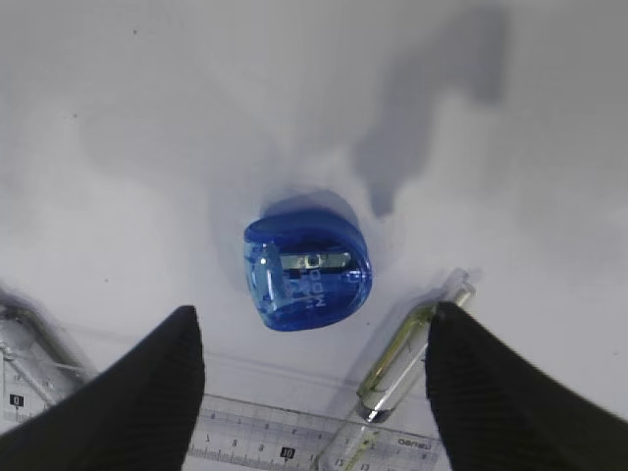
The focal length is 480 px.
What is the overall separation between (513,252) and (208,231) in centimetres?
10.4

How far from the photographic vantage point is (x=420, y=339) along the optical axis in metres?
0.170

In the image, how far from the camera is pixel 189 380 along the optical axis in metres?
0.107

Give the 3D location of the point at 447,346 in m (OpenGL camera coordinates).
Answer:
(0.028, -0.028, -0.103)

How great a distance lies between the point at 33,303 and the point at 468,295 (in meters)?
0.156

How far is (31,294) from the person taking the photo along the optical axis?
0.572 ft

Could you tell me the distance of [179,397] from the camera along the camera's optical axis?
0.101 m

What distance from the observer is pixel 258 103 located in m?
0.149

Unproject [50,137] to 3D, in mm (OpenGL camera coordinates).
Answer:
(-84, 25, -154)

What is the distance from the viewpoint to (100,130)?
0.153 metres

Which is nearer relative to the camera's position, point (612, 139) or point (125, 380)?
point (125, 380)

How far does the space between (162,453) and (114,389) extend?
0.065 feet

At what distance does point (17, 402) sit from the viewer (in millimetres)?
180

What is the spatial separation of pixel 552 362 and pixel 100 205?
6.75 inches

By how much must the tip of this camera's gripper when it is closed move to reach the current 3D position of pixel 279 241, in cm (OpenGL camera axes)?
(-1.0, 1.8, -2.6)

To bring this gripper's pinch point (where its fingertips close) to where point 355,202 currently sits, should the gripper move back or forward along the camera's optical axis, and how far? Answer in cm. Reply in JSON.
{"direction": "forward", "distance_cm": 3.9}

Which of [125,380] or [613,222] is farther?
[613,222]

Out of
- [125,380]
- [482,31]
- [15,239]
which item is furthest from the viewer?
[15,239]

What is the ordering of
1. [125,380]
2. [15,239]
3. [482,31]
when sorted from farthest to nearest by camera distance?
[15,239]
[482,31]
[125,380]

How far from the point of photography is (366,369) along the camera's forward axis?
0.600ft

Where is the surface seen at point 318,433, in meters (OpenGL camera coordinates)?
(0.001, -0.083, -0.185)

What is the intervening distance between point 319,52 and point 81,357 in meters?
0.140

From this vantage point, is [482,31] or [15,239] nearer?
[482,31]

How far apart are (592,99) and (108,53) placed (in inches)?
5.75

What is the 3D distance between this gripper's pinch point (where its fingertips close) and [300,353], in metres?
0.066

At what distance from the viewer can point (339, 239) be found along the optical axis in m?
0.148

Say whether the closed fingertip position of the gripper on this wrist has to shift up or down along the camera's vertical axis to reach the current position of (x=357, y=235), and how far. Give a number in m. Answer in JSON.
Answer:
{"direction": "up", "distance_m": 0.019}
